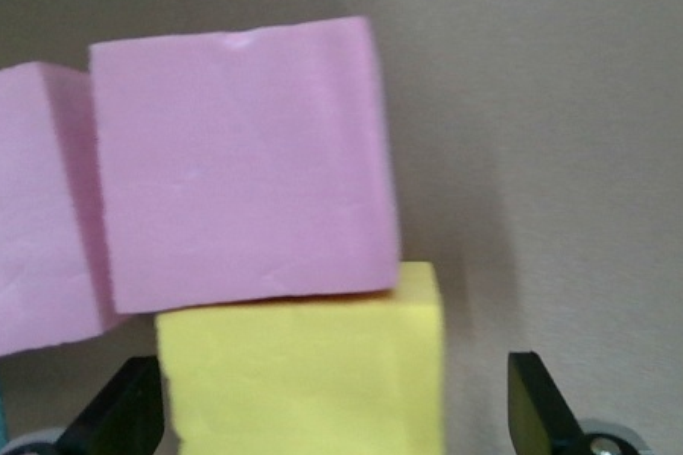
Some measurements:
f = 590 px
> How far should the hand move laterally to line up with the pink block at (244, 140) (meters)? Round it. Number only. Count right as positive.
-0.02
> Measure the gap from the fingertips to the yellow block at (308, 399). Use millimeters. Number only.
40
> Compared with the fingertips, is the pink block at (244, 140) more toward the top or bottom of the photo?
top
